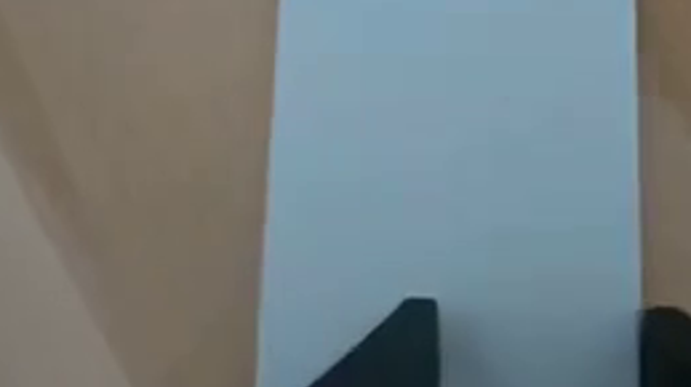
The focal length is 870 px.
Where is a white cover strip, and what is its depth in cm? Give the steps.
Pixel: (454, 193)
Opposite edges: (270, 195), (635, 189)
Span in the image = sqrt((635 - 270)^2 + (195 - 189)^2) = 365 px
True span: about 4.8 cm
Depth = focal length * true span / span in the image = 870 * 4.8 / 365 = 11.4 cm
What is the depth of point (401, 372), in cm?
8.4
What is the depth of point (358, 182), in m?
0.116
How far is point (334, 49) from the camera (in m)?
0.121
